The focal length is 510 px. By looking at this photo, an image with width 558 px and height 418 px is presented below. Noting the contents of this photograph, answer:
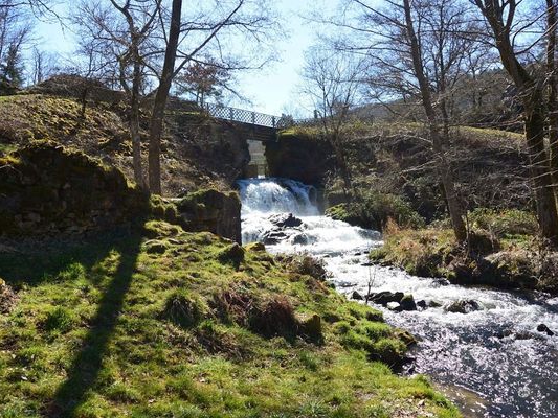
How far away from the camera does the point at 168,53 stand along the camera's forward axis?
14.7 meters

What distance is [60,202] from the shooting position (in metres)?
8.71

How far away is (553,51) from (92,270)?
32.2 ft

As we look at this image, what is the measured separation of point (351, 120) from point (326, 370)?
32.8 metres

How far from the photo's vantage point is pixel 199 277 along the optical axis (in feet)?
27.2

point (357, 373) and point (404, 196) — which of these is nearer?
point (357, 373)

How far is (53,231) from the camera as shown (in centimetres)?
861

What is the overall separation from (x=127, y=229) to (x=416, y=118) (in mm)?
11921

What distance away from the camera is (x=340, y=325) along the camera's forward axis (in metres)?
8.38

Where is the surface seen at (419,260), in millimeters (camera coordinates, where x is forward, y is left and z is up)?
(15223, -4176, -1543)

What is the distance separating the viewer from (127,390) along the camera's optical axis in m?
5.18

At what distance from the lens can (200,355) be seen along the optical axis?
249 inches

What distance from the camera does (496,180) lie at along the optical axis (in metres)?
21.4

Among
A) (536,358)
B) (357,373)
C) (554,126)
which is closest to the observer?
(357,373)

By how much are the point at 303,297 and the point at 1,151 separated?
18.5 feet

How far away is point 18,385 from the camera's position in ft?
15.9

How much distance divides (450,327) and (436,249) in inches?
235

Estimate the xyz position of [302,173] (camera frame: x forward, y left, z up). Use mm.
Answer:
(35564, -1601, 2440)

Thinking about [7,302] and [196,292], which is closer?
[7,302]

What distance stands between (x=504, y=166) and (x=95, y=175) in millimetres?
20142

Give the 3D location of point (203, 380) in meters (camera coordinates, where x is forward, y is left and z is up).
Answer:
(5.70, 0.84, -1.92)

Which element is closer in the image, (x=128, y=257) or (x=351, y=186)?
(x=128, y=257)

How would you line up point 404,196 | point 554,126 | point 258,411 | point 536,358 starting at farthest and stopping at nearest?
point 404,196
point 554,126
point 536,358
point 258,411
